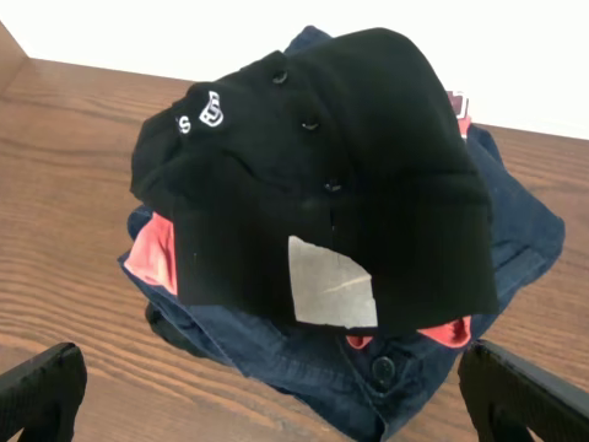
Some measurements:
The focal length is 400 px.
**Question:** How much do I need to move up or down, in my own frame, to center the gripper on the small white logo at x=212, y=117 (meters)? Return JSON. Use signs: + is down.
**Answer:** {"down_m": -0.021}

**Question:** teleop check: sideways distance from claw to the small white logo at x=212, y=117 (meters)? Return JSON. Count right as positive.
**Answer:** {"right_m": -0.038}

**Question:** In which direction and by how much should the end effector translate sideways to align with the button at x=384, y=368 (meters)? Return JSON. Positive means right.
**Answer:** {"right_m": 0.071}

